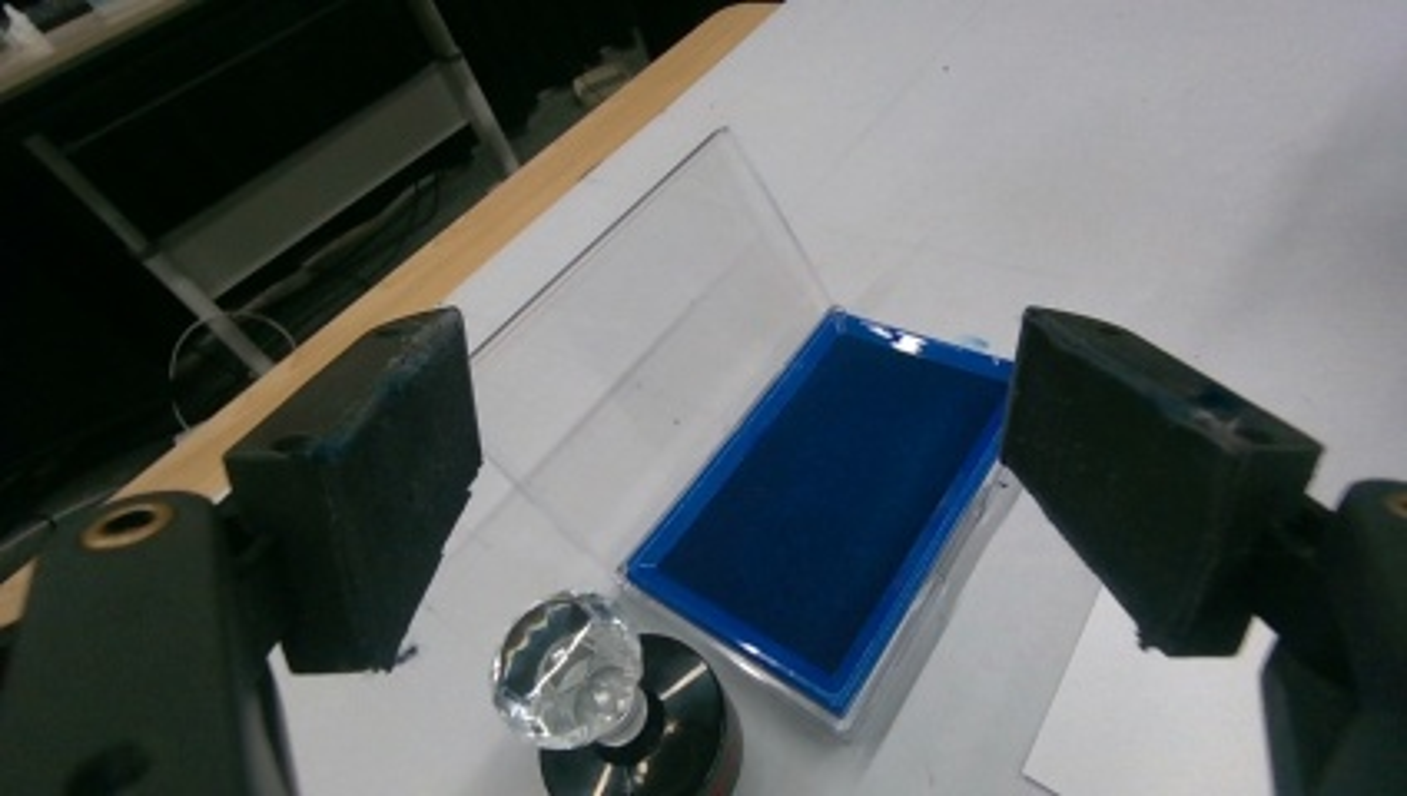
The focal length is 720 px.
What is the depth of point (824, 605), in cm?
20.7
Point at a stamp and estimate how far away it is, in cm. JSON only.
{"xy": [605, 704], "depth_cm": 15.5}
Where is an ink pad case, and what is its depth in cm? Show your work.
Pixel: (847, 499)
Edges: (556, 279), (950, 610)
Span in pixels = √((950 − 556)² + (610 − 279)²) = 515 px
True span ≈ 15.4 cm
Depth = focal length × true span / span in pixels = 720 × 15.4 / 515 = 21.5 cm
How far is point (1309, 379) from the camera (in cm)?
22.9
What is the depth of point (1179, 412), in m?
0.074
